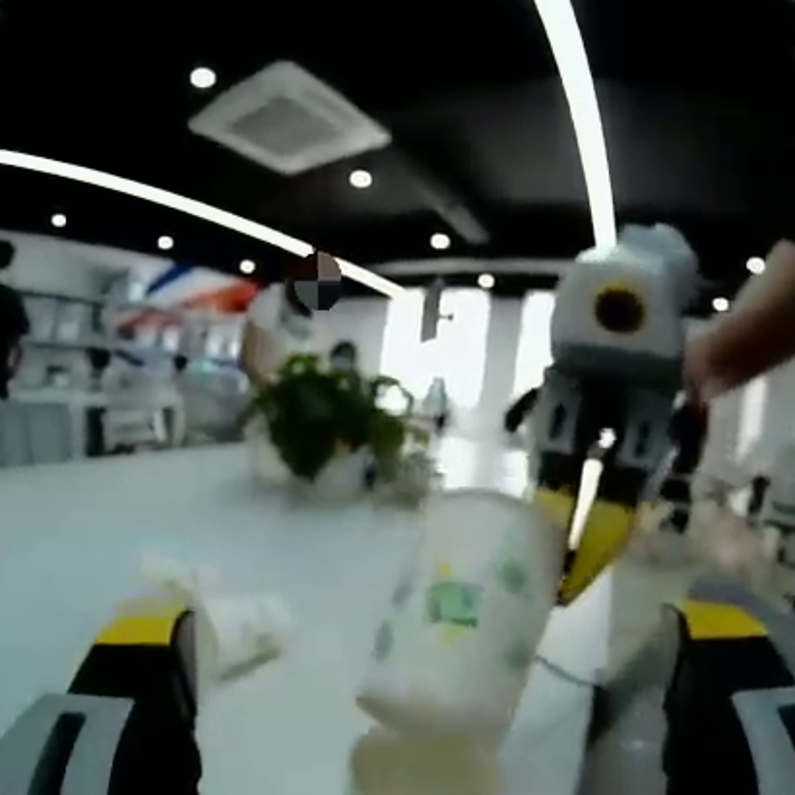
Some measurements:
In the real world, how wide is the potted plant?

About 33.8 cm

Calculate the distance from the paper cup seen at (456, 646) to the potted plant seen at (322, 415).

About 67.9 cm

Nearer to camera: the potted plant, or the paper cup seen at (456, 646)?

The paper cup

